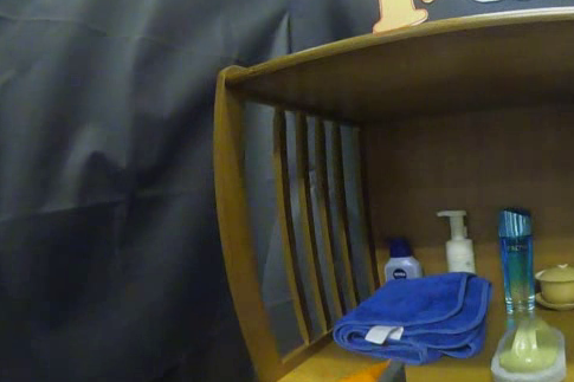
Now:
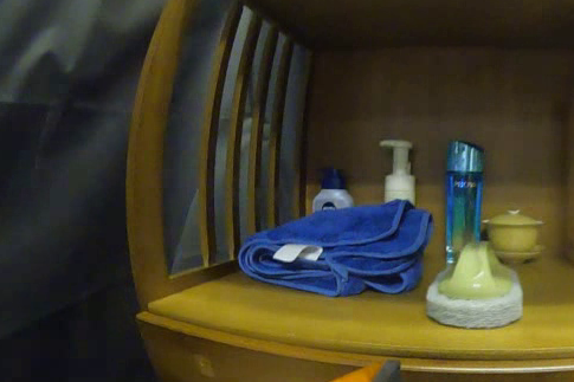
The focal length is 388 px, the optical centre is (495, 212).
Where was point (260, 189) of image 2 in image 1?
[338, 263]
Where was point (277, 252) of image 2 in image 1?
[367, 334]
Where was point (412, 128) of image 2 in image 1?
[462, 192]
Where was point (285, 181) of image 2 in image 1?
[358, 253]
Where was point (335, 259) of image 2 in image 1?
[415, 337]
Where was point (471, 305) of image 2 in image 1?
[525, 378]
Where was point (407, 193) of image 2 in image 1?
[466, 256]
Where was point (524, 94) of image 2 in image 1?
[563, 150]
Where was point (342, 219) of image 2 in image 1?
[415, 299]
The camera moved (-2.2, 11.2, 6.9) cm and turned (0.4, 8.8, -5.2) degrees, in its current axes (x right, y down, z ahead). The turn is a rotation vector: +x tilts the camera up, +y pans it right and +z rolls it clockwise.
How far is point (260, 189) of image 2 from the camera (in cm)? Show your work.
Same point in image 1: (338, 263)
Lens distortion: too large to triangulate
Estimated depth ≈ 46.6 cm
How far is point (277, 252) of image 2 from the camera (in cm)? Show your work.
Same point in image 1: (367, 334)
Lens distortion: too large to triangulate
Estimated depth ≈ 34.0 cm
